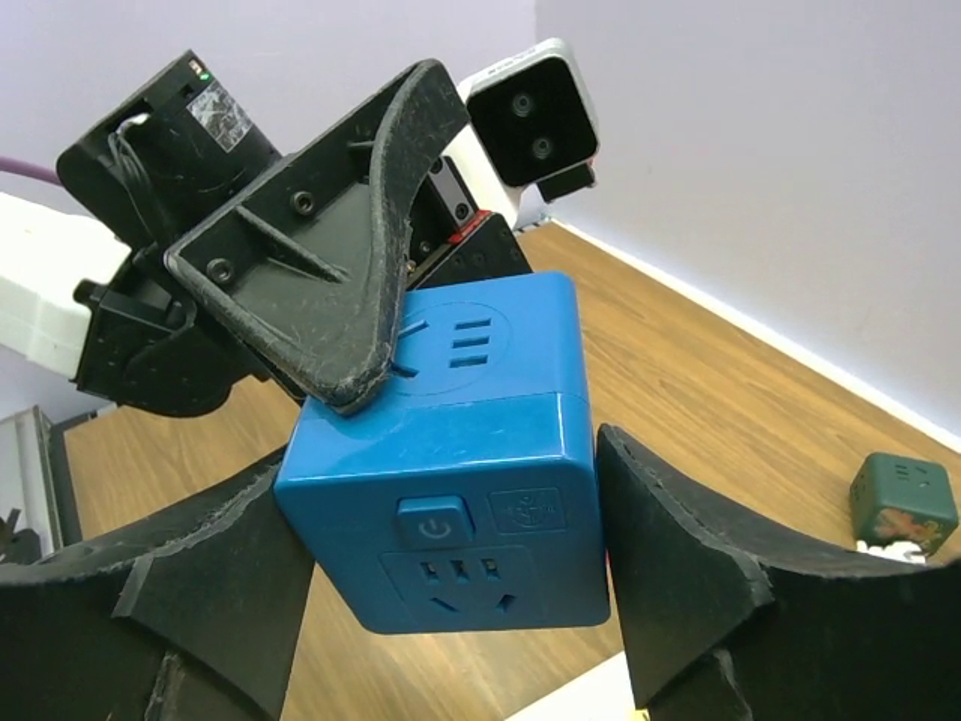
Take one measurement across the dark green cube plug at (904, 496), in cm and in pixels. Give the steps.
Physical size ≈ 6.6 cm
Endpoints: (898, 540), (911, 458)
Apparent size = √((911 - 898)² + (540 - 458)²) = 83 px
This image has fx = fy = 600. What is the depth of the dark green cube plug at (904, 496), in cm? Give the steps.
Depth = focal length × physical size / apparent size = 600 × 6.6 / 83 = 47.7 cm
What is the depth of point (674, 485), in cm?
10.2
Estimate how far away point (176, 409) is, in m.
0.276
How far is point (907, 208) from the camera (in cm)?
51.5
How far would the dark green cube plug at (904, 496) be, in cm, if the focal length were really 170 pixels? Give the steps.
Depth = focal length × physical size / apparent size = 170 × 6.6 / 83 = 13.5 cm
